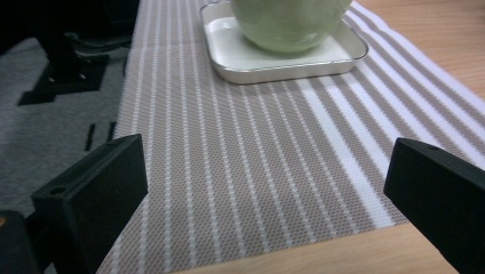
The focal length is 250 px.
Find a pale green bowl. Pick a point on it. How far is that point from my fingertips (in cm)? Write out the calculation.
Where the fingertips would meet: at (265, 151), depth: about 11.2 cm
Pale green bowl: at (287, 25), depth: about 21.2 cm
Ahead = object depth - fingertip depth = 21.2 - 11.2 = 10.0 cm
Right of the fingertips: about 2.9 cm
Down from the fingertips: about -10.2 cm
Total distance = sqrt(ahead^2 + right^2 + down^2) = sqrt(10.0^2 + 2.9^2 + (-10.2)^2) = 14.6 cm
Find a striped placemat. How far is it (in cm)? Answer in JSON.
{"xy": [268, 152], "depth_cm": 17.2}
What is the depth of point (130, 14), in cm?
137.5
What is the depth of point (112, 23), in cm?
138.6
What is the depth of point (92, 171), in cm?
6.4
